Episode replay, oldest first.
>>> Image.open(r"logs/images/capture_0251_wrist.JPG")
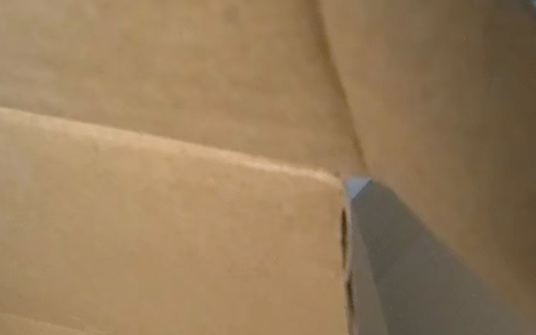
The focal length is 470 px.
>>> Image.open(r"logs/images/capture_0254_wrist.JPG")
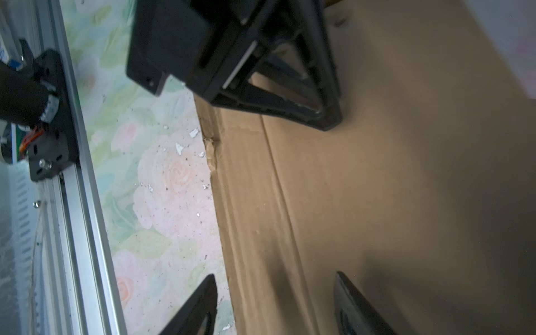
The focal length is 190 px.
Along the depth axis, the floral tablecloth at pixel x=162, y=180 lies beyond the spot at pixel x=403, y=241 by 10.5 centimeters.
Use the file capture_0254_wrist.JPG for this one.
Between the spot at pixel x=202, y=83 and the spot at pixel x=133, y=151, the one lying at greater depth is the spot at pixel x=133, y=151.
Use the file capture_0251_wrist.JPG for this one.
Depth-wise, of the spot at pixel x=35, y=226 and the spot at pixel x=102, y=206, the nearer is the spot at pixel x=102, y=206.
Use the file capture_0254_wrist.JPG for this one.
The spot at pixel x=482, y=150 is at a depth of 11.2 centimeters.
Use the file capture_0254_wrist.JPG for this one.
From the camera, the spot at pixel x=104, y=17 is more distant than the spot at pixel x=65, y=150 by 4.8 centimeters.
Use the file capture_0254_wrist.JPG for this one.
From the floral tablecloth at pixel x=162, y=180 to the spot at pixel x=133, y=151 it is 5.9 centimeters.
